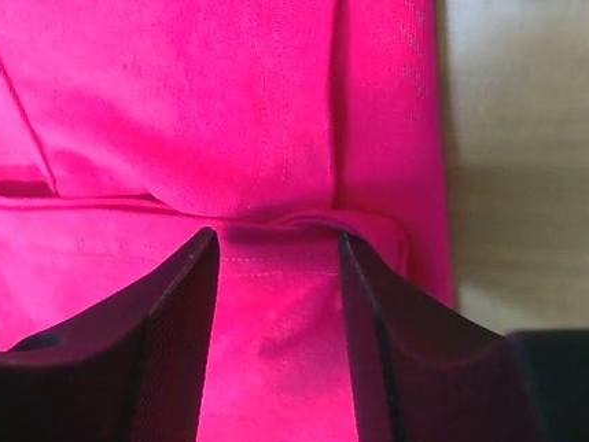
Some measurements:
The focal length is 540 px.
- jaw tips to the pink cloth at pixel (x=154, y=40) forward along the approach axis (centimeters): 5.4
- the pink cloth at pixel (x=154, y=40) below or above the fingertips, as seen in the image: above
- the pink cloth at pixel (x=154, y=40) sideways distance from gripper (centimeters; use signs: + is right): -3.7
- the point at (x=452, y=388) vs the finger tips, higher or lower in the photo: lower
